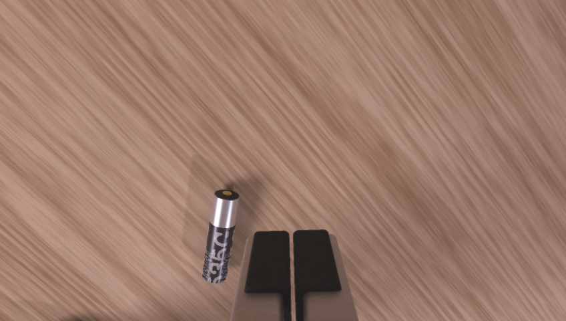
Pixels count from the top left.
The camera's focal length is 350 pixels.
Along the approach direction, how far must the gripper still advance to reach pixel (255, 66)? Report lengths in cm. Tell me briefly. Something like 14.0 cm.
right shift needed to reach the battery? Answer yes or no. No.
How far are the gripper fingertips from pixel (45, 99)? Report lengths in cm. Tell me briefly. 21.3 cm, roughly.
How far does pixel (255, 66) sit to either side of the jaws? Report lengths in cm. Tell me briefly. Maybe 2.1 cm to the left.
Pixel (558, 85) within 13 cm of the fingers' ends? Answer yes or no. No.
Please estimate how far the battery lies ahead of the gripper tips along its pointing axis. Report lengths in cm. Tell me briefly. About 11.9 cm, forward only.
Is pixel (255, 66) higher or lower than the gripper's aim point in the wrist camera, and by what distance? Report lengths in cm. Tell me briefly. About 4.7 cm up.
